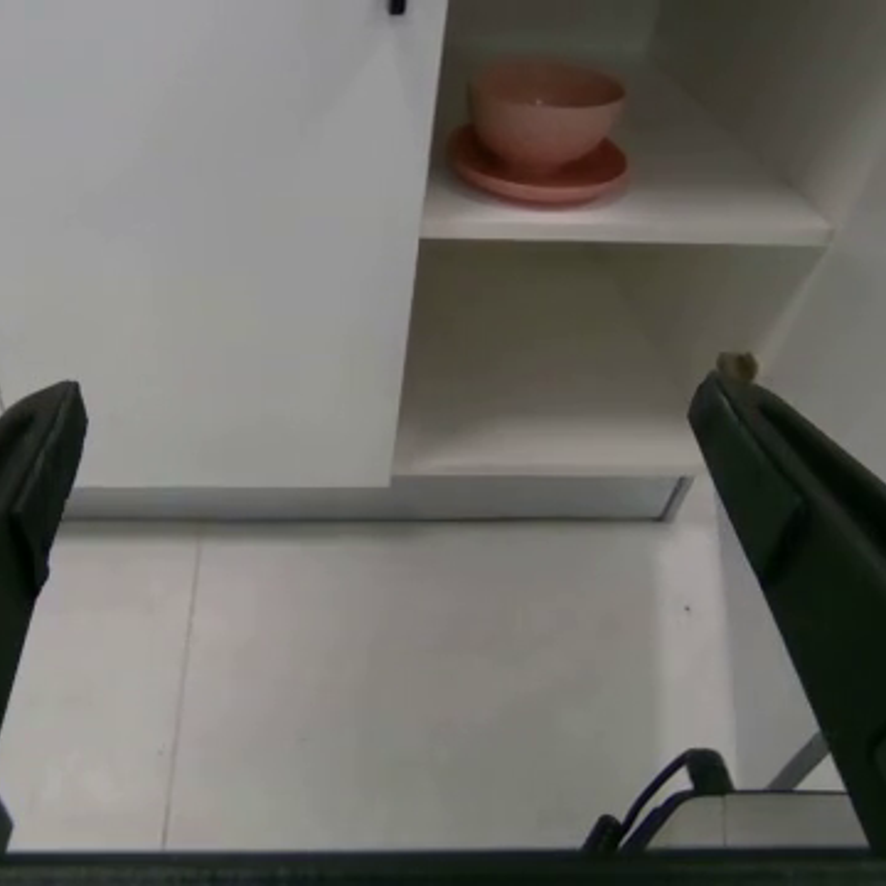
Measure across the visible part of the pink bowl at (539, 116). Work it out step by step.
Actual size ≈ 12.8 cm
Endpoints: (471, 116), (616, 116)
Size in pixels = 616 - 471 = 145 px
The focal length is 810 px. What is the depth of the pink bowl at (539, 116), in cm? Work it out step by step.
Depth = focal length · actual size / size in pixels = 810 · 12.8 / 145 = 71.5 cm
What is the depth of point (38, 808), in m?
0.714
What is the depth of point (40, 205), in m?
0.647
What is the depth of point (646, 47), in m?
1.038
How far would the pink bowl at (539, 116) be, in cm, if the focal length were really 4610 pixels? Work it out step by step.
Depth = focal length · actual size / size in pixels = 4610 · 12.8 / 145 = 407.0 cm
